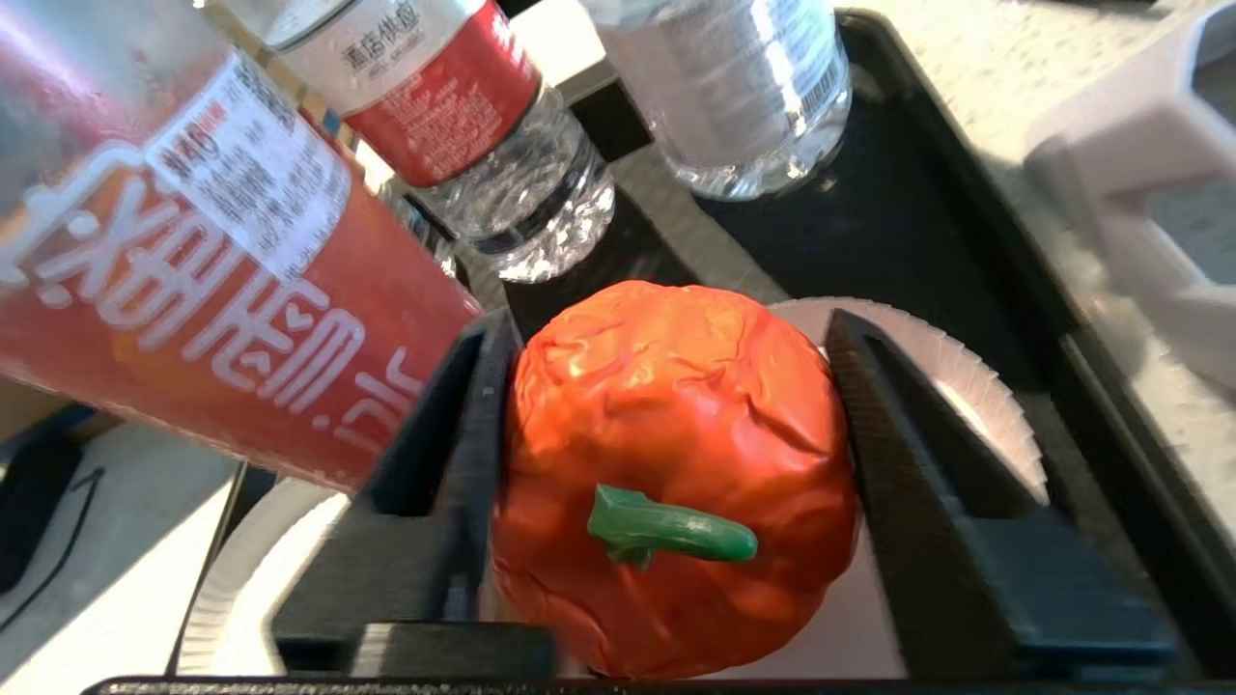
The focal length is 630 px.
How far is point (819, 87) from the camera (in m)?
0.196
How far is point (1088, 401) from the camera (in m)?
0.134
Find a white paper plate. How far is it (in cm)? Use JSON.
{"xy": [967, 387], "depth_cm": 15.0}
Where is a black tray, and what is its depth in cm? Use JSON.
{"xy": [967, 194], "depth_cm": 17.4}
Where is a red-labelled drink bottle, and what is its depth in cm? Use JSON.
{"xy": [193, 290], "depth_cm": 10.5}
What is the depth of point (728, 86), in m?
0.185
